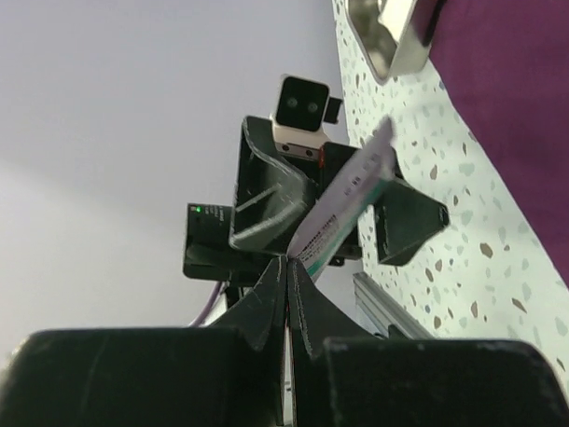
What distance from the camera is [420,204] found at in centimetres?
21.8

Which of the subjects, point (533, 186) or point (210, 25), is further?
point (210, 25)

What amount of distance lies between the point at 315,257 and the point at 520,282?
0.865 ft

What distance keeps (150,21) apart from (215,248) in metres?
0.527

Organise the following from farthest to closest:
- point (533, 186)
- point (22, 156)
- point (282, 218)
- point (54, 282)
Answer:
point (54, 282)
point (22, 156)
point (533, 186)
point (282, 218)

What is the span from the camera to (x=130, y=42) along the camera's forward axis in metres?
0.657

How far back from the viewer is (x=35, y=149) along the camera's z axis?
0.665 meters

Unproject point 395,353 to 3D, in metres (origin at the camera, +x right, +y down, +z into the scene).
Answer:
(0.010, 0.012, 0.032)

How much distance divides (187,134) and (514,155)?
1.843 feet

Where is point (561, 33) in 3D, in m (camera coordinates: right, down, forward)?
(0.185, -0.121, 0.243)

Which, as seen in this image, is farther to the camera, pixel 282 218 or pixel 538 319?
pixel 538 319

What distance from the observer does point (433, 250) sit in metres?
0.467

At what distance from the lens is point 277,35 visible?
69.4 centimetres

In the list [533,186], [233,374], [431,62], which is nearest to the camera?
[233,374]

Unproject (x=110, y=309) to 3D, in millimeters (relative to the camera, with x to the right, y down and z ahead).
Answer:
(-359, 199, 753)

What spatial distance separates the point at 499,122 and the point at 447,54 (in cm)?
9.7

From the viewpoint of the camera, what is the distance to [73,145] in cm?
67.5

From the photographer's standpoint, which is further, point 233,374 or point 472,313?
point 472,313

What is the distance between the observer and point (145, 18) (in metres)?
0.653

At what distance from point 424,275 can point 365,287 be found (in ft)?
0.898

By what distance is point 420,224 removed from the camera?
216mm

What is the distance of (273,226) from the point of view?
8.01 inches

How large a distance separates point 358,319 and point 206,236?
63.8cm
